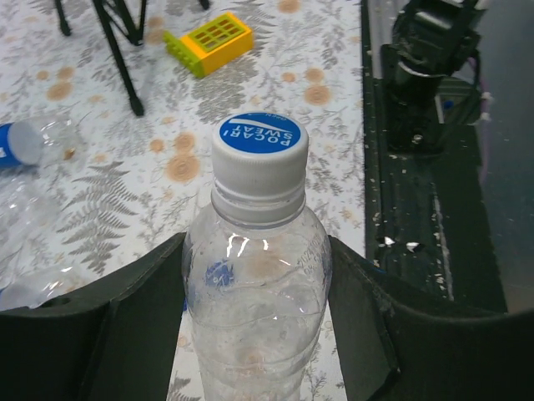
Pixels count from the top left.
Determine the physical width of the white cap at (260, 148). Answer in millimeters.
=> That'd be about 28mm.
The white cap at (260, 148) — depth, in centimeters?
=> It's 9.2cm away.
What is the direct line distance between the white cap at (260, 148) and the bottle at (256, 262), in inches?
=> 1.6in or so.
